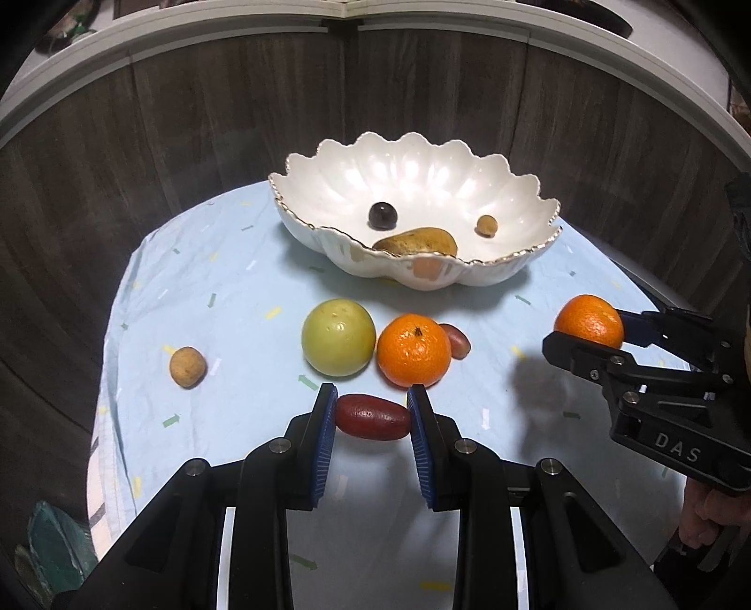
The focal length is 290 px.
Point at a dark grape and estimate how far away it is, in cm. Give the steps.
Pixel: (381, 217)
Edges: (368, 216), (397, 216)
Apparent size = 397 - 368 = 29 px
True size ≈ 2.8 cm
Depth = focal length × true size / apparent size = 290 × 2.8 / 29 = 28.0 cm
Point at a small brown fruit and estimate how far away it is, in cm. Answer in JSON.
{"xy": [186, 363], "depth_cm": 16.1}
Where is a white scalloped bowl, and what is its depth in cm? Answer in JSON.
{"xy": [444, 187], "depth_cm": 33.7}
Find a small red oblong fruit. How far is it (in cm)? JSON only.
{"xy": [364, 415], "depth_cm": 10.6}
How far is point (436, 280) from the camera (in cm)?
18.2
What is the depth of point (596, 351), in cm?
10.2
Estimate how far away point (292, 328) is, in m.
0.207
